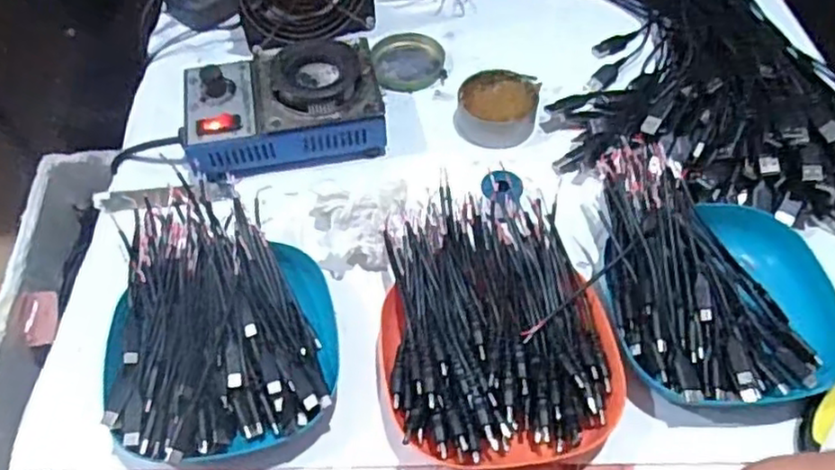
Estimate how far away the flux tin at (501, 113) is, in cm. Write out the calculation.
Edge pixels: (454, 111), (537, 111)
Physical size ≈ 6.8 cm
Apparent size = 537 − 454 = 83 px
Focal length ≈ 680 px
Distance = focal length × physical size ÷ apparent size = 680 × 6.8 ÷ 83 = 55.7 cm
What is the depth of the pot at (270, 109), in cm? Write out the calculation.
Edge pixels: (179, 131), (384, 101)
Physical size ≈ 16.1 cm
Apparent size = √((384 − 179)² + (131 − 101)²) = 207 px
Distance = focal length × physical size ÷ apparent size = 680 × 16.1 ÷ 207 = 52.9 cm
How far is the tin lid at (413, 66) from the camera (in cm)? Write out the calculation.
Edge pixels: (370, 59), (445, 59)
Physical size ≈ 6.7 cm
Apparent size = 445 − 370 = 75 px
Distance = focal length × physical size ÷ apparent size = 680 × 6.7 ÷ 75 = 60.7 cm
